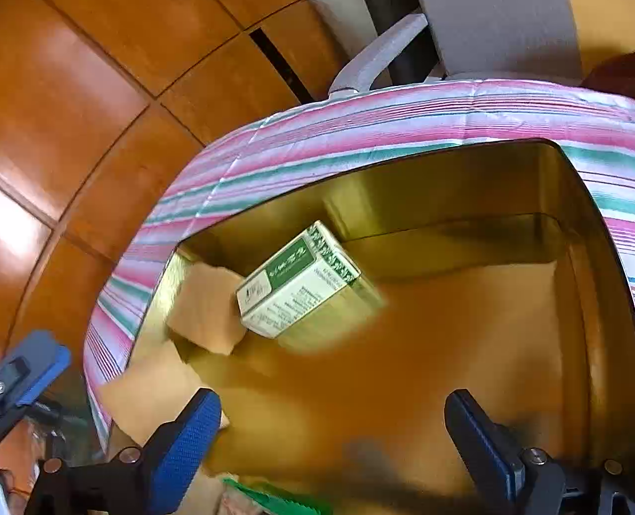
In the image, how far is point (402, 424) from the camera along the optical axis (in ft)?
0.454

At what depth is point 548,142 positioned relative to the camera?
0.131 metres

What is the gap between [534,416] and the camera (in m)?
0.104

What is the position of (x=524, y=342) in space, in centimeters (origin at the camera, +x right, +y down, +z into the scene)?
(10.8, 4.1, 12.8)

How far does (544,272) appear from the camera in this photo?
5.52 inches

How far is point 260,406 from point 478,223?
197mm

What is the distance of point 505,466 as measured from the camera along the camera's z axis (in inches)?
2.13

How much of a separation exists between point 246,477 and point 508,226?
0.796ft

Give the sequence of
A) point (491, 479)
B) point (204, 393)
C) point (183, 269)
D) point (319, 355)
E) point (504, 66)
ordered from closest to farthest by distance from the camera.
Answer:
point (491, 479), point (204, 393), point (319, 355), point (183, 269), point (504, 66)

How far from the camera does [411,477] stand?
4.64 inches

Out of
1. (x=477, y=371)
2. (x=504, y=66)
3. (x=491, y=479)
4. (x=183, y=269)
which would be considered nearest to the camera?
(x=491, y=479)

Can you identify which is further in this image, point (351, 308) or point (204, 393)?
point (351, 308)

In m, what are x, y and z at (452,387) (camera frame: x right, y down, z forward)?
(0.070, 0.066, 0.137)

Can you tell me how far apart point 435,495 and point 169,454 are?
4.84 inches

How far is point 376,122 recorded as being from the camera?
32.7 cm

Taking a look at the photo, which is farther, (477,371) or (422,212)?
(422,212)

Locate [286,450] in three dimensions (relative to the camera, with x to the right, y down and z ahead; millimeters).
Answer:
(-21, 119, 163)

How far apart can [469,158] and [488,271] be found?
0.226 ft

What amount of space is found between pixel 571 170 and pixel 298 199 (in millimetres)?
184

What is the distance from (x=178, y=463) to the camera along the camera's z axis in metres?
0.069

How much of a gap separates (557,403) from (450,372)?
62 millimetres

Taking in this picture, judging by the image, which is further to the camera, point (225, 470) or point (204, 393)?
point (225, 470)

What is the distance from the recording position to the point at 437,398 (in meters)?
0.137
